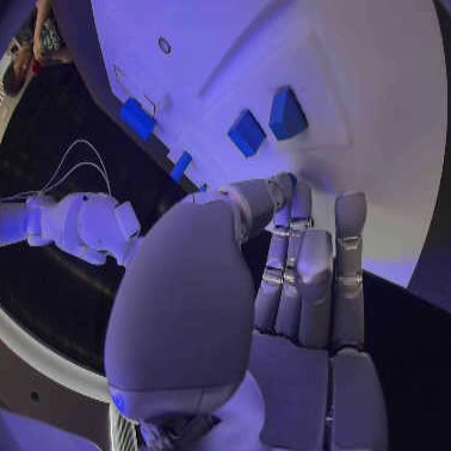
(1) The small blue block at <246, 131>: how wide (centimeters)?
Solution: 2.0cm.
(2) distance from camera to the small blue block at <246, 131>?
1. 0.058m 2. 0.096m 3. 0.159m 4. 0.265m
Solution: 2
